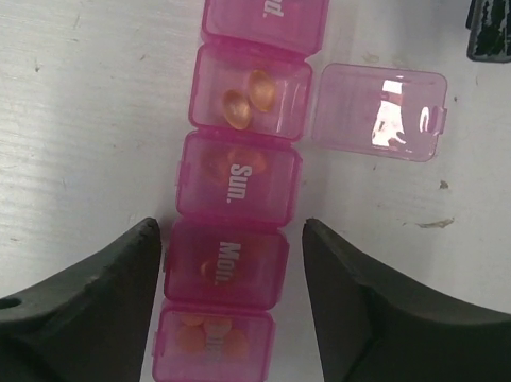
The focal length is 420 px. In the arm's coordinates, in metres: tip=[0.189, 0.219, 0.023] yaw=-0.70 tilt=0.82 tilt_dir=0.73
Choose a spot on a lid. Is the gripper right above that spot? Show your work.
Lid: at (219, 265)
Spot straight below the gripper: (232, 228)
Gap right in the picture ≈ -0.006 m
Gap up in the picture ≈ -0.009 m
Picture right, in the arm's axes = (cos(yaw), sin(yaw)) = (cos(-0.70), sin(-0.70)) = (0.765, -0.644)
Picture up, in the arm's axes = (-sin(yaw), cos(yaw)) = (0.644, 0.765)
Move = gap right · picture right + gap up · picture up = -0.006 · (0.765, -0.644) + (-0.009) · (0.644, 0.765) = (-0.010, -0.003) m
Target = tip + move = (0.189, 0.219) + (-0.010, -0.003) = (0.179, 0.216) m
Distance to move = √((-0.010)² + (-0.003)²) = 0.010 m
Lined up (within 0.02 m)? 0.010 < 0.02, so yes
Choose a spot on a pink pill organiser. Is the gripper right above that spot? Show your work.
Pink pill organiser: at (267, 5)
Spot straight below the gripper: (232, 228)
Gap right in the picture ≈ 0.009 m
Gap up in the picture ≈ 0.073 m
Picture right, in the arm's axes = (cos(yaw), sin(yaw)) = (cos(-0.70), sin(-0.70)) = (0.765, -0.644)
Picture up, in the arm's axes = (-sin(yaw), cos(yaw)) = (0.644, 0.765)
Move = gap right · picture right + gap up · picture up = 0.009 · (0.765, -0.644) + 0.073 · (0.644, 0.765) = (0.054, 0.050) m
Target = tip + move = (0.189, 0.219) + (0.054, 0.050) = (0.243, 0.269) m
Distance to move = √(0.054² + 0.050²) = 0.074 m
Lined up (within 0.02 m)? 0.074 ≥ 0.02, so no
